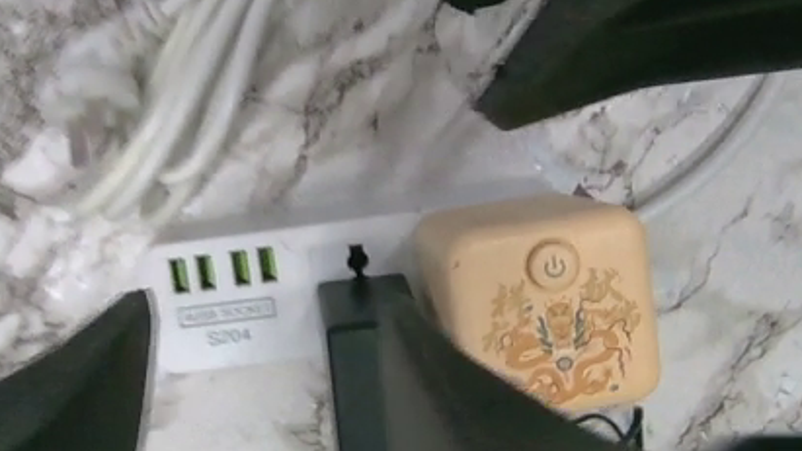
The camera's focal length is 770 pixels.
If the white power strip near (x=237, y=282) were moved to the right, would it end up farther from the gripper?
No.

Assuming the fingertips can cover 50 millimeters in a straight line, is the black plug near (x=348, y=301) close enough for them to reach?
No.

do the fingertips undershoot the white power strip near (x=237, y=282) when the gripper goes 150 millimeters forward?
No.

